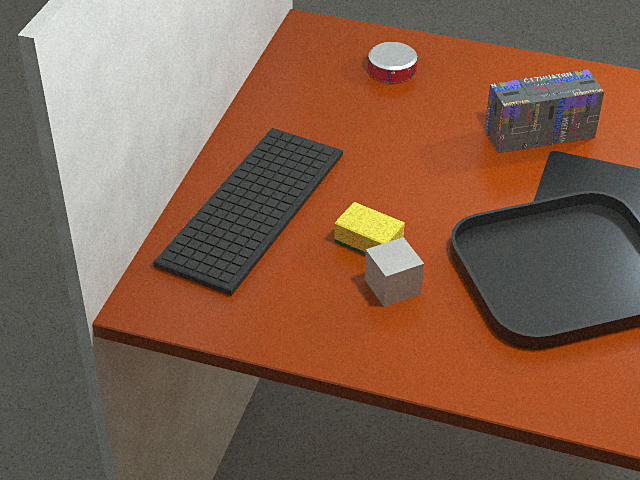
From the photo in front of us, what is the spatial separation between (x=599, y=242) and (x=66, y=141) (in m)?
0.797

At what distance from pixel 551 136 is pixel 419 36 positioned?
1.229ft

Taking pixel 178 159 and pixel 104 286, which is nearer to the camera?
pixel 104 286

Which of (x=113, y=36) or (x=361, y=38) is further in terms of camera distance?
(x=361, y=38)

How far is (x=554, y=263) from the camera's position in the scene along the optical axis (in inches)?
68.04

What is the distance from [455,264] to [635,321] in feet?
0.875

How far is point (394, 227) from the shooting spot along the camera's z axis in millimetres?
1732

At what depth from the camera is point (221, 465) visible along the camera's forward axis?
2437 mm

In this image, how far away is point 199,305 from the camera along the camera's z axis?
167.1cm

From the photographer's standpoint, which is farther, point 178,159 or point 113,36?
point 178,159

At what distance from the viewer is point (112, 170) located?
5.256ft

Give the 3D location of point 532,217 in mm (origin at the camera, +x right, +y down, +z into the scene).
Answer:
(322, -34, 1802)

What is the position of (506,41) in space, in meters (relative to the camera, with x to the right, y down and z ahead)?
(0.563, -0.599, 3.589)

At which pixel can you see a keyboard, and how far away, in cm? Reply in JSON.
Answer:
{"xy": [248, 211], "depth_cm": 179.2}

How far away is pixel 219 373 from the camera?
2299mm

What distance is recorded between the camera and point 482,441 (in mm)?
2483

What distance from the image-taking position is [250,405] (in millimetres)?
2552

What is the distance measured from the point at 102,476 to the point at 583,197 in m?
1.171

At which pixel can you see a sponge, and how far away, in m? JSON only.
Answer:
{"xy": [366, 228], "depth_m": 1.730}
